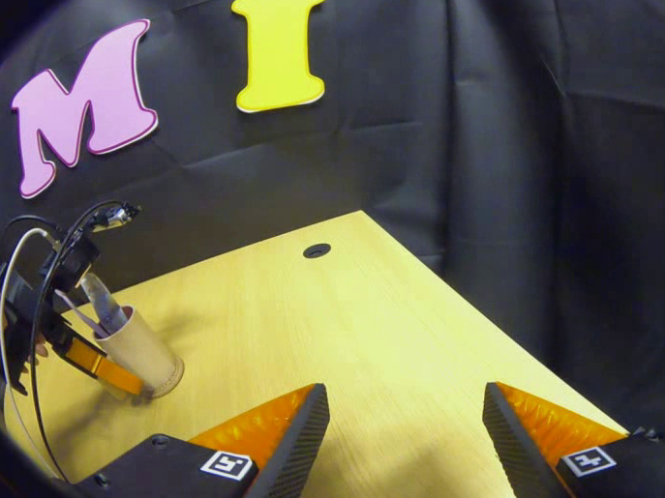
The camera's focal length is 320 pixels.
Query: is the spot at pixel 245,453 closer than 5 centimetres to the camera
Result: No
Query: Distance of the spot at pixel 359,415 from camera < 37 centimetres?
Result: Yes
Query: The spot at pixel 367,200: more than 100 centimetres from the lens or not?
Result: No
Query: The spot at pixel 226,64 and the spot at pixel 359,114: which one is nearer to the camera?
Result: The spot at pixel 226,64
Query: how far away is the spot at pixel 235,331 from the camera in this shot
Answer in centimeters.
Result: Approximately 42.0 centimetres
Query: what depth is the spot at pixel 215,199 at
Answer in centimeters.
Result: Approximately 60.8 centimetres
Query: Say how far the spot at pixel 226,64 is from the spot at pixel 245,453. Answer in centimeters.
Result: Approximately 61.0 centimetres
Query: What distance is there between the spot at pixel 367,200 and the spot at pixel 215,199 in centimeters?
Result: Approximately 33.9 centimetres
